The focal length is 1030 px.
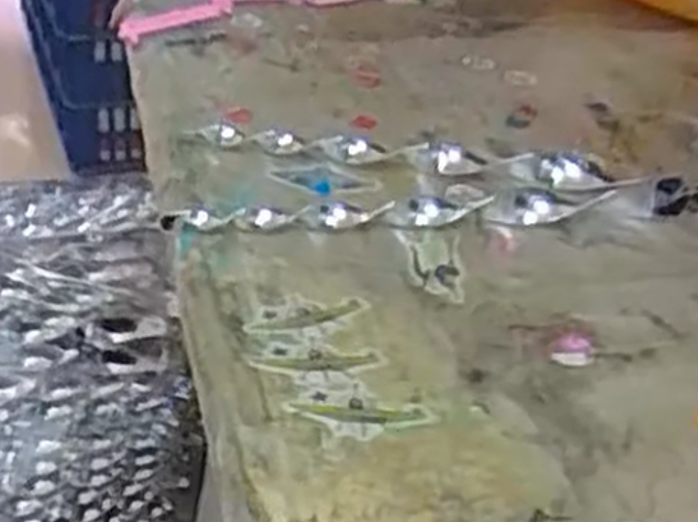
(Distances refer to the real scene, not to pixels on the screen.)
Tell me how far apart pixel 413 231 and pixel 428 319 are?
3.14 inches

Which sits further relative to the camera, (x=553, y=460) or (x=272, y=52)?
(x=272, y=52)

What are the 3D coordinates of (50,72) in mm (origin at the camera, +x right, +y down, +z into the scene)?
(-565, -357, 1963)

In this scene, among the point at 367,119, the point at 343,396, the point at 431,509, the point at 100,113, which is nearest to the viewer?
the point at 431,509

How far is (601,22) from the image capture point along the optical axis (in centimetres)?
92.4

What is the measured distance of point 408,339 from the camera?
1.615 feet

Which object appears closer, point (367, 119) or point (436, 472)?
point (436, 472)

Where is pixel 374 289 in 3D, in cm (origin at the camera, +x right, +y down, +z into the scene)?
(1.3, 1.4, 52.1)

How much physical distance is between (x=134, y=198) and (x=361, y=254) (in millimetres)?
620

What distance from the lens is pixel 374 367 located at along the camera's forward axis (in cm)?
47.2

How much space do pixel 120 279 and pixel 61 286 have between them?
6.7 cm

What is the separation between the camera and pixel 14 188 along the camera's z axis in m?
1.12

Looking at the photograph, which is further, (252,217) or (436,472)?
(252,217)

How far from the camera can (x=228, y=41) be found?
2.473ft

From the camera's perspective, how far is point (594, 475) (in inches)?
16.82

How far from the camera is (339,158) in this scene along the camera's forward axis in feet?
2.06

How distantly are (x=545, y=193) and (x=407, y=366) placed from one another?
17.8 centimetres

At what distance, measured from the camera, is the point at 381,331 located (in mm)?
493

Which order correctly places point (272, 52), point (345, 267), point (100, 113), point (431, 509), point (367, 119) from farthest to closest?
point (100, 113) → point (272, 52) → point (367, 119) → point (345, 267) → point (431, 509)

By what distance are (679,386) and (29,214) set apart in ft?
2.54

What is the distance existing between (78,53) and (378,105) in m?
1.29

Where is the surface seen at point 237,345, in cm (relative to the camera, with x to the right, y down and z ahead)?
(-5.2, 3.9, 47.5)

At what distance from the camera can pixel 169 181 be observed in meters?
0.59
